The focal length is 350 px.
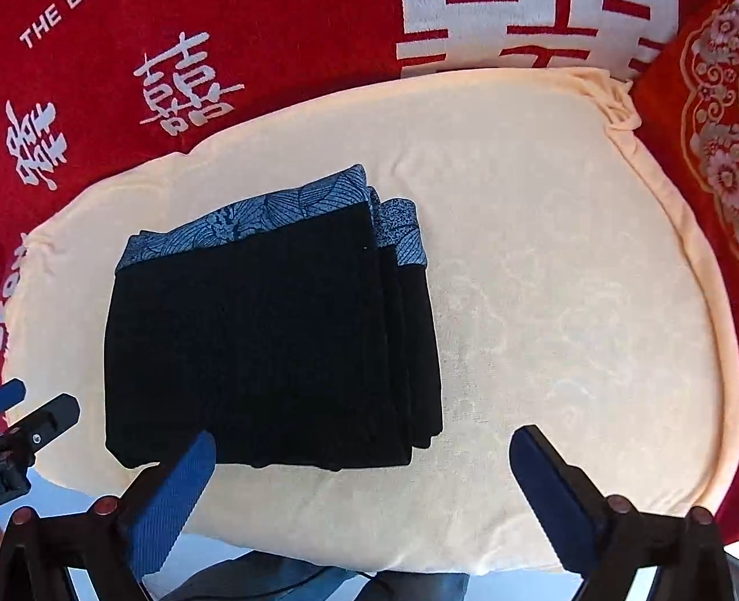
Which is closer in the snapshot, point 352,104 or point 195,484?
point 195,484

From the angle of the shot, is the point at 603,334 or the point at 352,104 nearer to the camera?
the point at 603,334

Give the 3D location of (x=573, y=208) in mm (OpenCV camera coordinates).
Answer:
(175, -82, 260)

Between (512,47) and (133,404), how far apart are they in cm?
49.6

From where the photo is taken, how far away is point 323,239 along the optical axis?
0.703 feet

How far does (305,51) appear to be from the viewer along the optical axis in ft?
0.988

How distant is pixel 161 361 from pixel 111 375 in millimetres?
75

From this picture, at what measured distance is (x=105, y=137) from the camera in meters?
0.375

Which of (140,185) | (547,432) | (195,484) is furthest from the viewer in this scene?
(140,185)

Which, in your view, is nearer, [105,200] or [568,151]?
[568,151]

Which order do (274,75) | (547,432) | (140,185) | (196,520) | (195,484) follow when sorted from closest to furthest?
1. (195,484)
2. (547,432)
3. (196,520)
4. (274,75)
5. (140,185)

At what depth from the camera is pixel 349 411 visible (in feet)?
0.586

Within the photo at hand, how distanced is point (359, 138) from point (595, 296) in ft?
0.872

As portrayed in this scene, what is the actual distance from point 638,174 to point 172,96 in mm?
536

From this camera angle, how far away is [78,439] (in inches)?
13.01

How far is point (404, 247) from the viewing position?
0.746 feet

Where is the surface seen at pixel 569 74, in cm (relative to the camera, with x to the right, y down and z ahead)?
(22.9, -26.6, 29.5)

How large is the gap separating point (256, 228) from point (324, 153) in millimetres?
148

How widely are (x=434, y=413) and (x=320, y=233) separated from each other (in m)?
0.131

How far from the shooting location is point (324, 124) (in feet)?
1.161

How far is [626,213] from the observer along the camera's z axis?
246 millimetres

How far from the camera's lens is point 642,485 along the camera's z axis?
0.611 feet

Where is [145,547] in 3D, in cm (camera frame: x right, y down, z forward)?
(-5.5, 5.9, 5.7)
